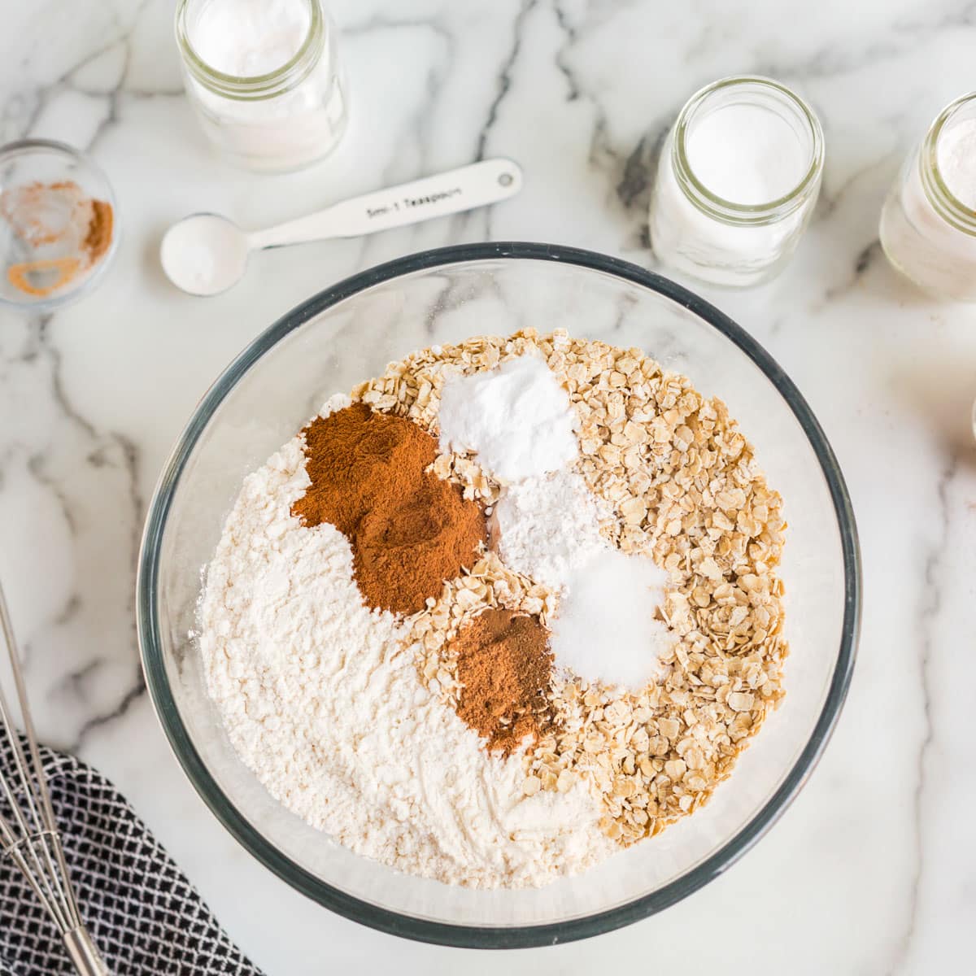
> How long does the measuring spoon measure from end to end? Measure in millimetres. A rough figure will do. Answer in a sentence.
The actual length of the measuring spoon is close to 130 millimetres.
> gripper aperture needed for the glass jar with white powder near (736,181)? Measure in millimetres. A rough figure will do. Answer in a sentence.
Measured across, the glass jar with white powder near (736,181) comes to 54 millimetres.
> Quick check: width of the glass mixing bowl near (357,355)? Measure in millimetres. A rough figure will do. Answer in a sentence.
The real width of the glass mixing bowl near (357,355) is roughly 237 millimetres.
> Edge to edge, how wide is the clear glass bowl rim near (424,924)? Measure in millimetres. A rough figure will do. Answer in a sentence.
The estimated width of the clear glass bowl rim near (424,924) is 233 millimetres.
